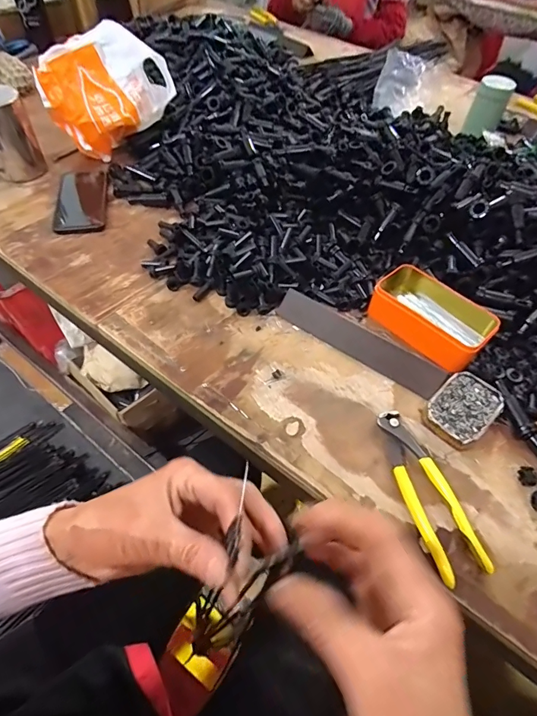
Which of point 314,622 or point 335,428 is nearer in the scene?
point 314,622

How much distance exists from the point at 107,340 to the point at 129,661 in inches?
13.37

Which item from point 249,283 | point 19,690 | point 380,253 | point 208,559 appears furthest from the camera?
point 380,253

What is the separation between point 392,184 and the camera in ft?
1.998

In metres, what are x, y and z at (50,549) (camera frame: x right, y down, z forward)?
(-0.140, 0.123, 0.262)

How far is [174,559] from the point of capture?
0.231m

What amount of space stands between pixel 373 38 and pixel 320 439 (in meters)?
1.474

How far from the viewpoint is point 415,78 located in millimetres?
809

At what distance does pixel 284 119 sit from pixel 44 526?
734 mm

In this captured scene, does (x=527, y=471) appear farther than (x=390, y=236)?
No

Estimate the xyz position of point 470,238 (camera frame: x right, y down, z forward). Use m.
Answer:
(0.287, -0.170, 0.578)

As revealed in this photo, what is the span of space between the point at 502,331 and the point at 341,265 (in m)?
0.221

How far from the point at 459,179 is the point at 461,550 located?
0.511m

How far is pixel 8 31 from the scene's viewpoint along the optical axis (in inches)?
36.16

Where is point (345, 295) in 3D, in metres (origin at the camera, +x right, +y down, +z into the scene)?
(0.102, -0.082, 0.539)

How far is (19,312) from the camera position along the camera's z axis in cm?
92.3

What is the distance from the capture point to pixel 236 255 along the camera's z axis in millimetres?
546

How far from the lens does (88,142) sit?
26.82 inches

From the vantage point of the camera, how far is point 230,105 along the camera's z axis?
74.9 centimetres

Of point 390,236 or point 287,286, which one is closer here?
point 287,286

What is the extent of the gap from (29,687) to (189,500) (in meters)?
0.285

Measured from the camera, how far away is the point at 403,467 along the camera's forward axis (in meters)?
0.410

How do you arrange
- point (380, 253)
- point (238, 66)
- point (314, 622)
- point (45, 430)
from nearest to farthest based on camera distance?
point (314, 622), point (380, 253), point (238, 66), point (45, 430)
